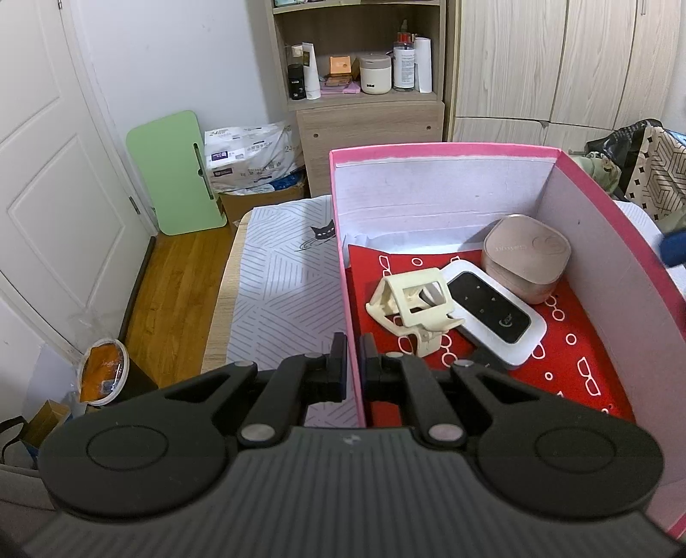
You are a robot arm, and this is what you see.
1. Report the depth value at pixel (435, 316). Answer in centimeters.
20.9
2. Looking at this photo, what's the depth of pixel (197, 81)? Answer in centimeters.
102.4
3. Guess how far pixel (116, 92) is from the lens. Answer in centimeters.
94.4
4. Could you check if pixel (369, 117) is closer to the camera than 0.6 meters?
No.
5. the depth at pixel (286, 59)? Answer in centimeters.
84.9
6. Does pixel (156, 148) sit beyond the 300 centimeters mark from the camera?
No.
